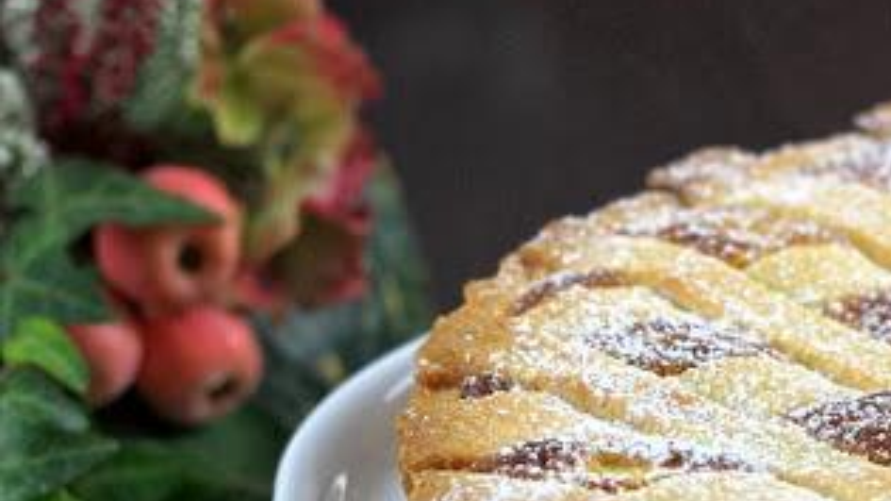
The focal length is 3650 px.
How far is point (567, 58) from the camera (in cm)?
123.6
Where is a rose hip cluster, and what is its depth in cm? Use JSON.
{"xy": [173, 309], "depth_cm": 88.4}
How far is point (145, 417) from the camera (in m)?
0.90
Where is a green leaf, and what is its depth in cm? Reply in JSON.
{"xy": [349, 321], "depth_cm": 96.9}
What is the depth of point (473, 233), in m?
1.10
